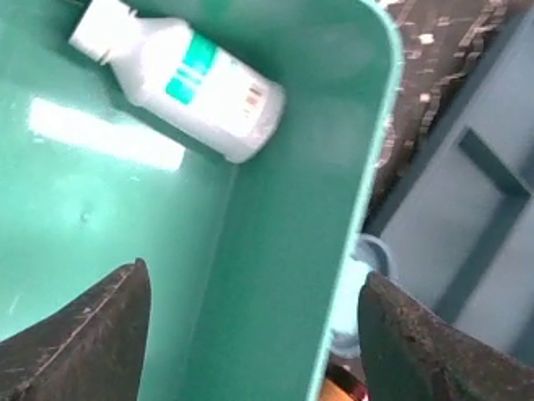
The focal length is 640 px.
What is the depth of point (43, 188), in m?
0.308
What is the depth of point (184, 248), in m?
0.338
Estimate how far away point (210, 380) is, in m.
0.312
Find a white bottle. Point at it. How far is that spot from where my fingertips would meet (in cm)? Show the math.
Where the fingertips would meet: pixel (250, 281), depth ≈ 14.9 cm
White bottle: pixel (175, 74), depth ≈ 28.5 cm
Ahead = object depth - fingertip depth = 28.5 - 14.9 = 13.6 cm
Right of the fingertips ≈ -3.5 cm
Down from the fingertips ≈ -7.5 cm
Straight-line distance = √(ahead² + right² + down²) = √(13.6² + (-3.5)² + (-7.5)²) = 15.9 cm
